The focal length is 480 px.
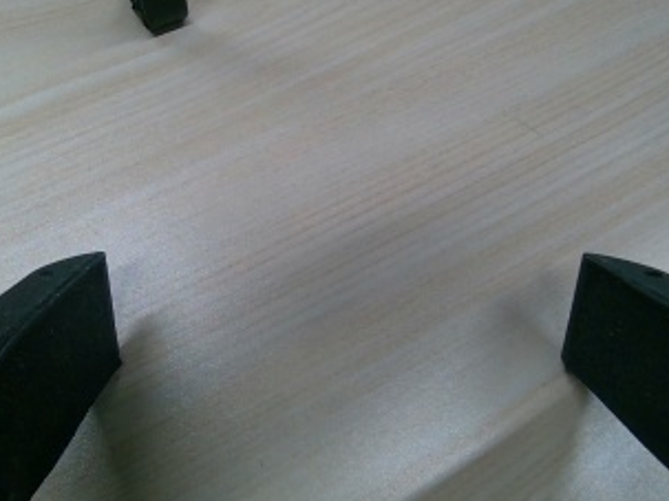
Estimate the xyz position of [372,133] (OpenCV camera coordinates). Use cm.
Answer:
(1.0, -3.1, 12.7)

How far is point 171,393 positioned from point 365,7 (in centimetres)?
12.4

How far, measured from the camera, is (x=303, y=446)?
9.3cm

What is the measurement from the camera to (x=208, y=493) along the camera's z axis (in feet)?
0.291

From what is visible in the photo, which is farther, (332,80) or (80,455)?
(332,80)

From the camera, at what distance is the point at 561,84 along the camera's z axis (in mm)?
138

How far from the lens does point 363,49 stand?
140 mm

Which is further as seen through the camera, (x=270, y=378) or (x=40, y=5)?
(x=40, y=5)

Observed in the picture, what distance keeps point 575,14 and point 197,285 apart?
139 millimetres

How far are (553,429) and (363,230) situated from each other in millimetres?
57

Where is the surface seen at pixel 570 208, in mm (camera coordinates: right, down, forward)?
(57, -10, 121)

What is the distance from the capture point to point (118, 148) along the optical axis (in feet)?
0.392

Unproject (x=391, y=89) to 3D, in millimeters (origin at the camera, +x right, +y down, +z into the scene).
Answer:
(16, -45, 134)

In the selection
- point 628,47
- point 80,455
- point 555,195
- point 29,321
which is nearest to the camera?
point 29,321

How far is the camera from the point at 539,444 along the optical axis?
0.097m

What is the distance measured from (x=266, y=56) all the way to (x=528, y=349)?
4.05 inches

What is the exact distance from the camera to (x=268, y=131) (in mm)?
125

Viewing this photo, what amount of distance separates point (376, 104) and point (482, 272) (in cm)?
5.3

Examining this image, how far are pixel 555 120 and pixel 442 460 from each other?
0.305ft

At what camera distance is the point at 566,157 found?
12.8 centimetres

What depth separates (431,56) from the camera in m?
0.140

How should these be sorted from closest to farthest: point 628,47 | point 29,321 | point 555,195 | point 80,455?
point 29,321, point 80,455, point 555,195, point 628,47

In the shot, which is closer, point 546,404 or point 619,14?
point 546,404
